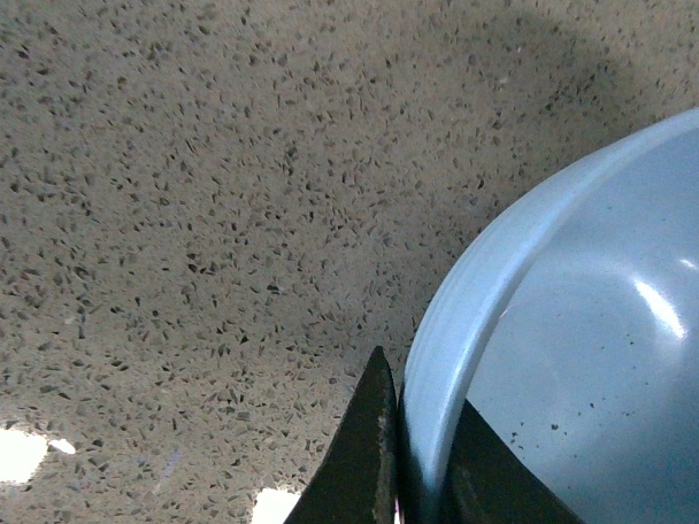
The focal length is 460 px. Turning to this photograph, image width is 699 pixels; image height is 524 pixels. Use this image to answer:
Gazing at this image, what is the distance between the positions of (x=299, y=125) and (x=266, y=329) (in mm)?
60

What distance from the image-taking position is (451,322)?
0.242 feet

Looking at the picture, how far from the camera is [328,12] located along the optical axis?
13.7 centimetres

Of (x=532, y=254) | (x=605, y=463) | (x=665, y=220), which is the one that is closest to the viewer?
(x=532, y=254)

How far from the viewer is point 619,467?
0.14m

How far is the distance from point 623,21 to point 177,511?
21.3cm

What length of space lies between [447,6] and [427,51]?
17 mm

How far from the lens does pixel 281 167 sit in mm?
134

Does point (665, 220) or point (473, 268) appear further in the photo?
point (665, 220)

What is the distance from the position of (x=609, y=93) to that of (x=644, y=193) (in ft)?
0.22

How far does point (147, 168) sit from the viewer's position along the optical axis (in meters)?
0.13

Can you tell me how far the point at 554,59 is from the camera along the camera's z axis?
0.15 m

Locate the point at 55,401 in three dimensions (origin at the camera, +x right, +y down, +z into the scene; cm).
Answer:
(-7.9, 3.7, 12.2)

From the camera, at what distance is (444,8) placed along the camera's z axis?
0.475 feet

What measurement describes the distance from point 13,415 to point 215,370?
0.05 metres

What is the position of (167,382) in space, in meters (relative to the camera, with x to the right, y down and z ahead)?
(-0.051, 0.034, 0.127)

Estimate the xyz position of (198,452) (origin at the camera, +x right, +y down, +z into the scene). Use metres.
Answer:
(-0.043, 0.054, 0.129)

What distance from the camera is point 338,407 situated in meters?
0.14

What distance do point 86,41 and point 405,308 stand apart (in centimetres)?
11.6

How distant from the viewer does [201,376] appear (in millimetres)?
129

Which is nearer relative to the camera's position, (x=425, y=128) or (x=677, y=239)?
(x=677, y=239)

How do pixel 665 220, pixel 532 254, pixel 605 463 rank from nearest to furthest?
pixel 532 254 → pixel 665 220 → pixel 605 463

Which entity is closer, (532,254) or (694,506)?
(532,254)
